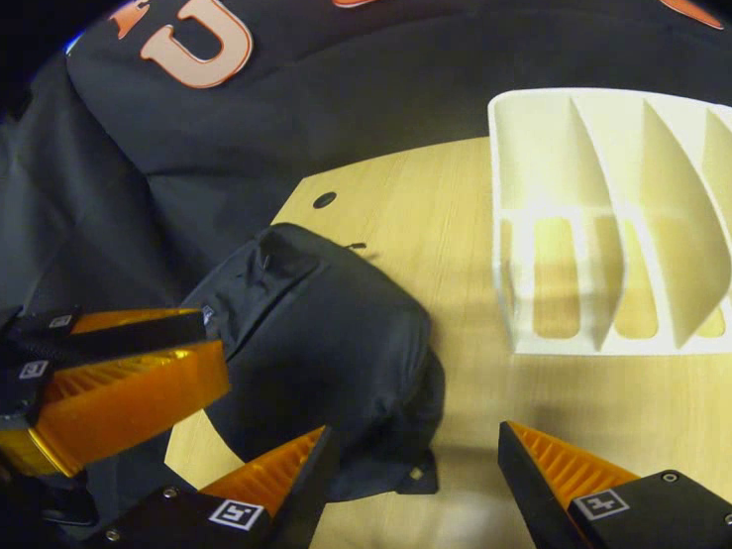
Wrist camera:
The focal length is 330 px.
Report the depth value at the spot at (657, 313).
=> Approximately 19.8 centimetres
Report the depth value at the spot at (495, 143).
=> Approximately 23.1 centimetres
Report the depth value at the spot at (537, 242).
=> Approximately 32.5 centimetres
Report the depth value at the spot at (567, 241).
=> Approximately 30.3 centimetres
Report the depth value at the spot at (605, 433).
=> Approximately 16.6 centimetres
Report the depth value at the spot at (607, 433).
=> Approximately 16.5 centimetres
